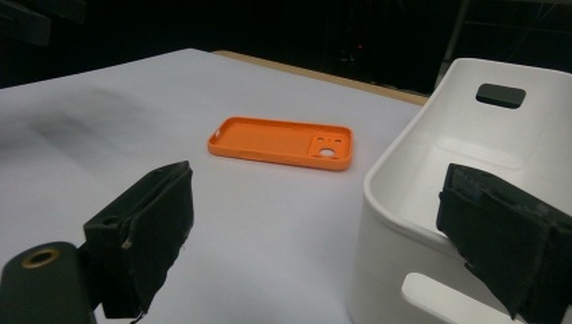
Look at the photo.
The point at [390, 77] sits 1.96 m from the camera.
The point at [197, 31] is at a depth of 1.47 m.
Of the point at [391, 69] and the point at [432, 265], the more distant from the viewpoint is the point at [391, 69].
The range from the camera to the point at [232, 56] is 0.70 m.
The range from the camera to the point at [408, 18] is 1.69 m.
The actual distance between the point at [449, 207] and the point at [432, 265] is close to 0.03 m.
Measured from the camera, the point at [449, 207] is 0.08 m away.
